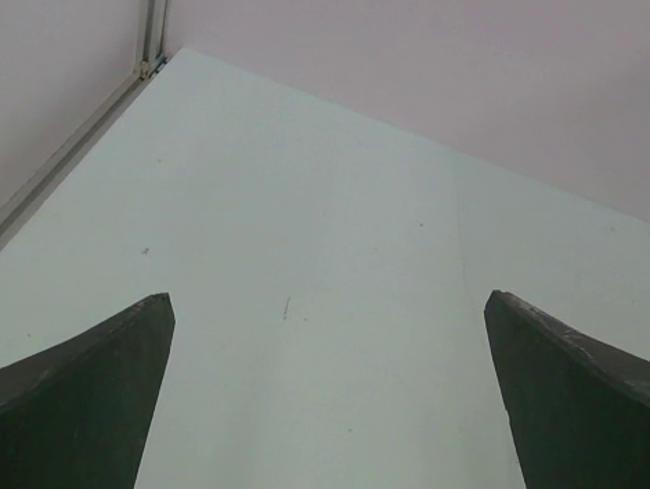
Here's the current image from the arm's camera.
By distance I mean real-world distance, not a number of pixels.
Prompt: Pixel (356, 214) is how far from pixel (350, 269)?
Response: about 8.7 cm

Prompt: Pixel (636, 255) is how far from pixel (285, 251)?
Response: about 51.3 cm

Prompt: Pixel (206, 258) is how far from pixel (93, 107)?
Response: about 28.6 cm

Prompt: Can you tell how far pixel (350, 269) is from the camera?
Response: about 56.2 cm

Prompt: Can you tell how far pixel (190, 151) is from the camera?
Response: about 61.1 cm

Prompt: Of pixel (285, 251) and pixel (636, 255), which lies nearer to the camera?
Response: pixel (285, 251)

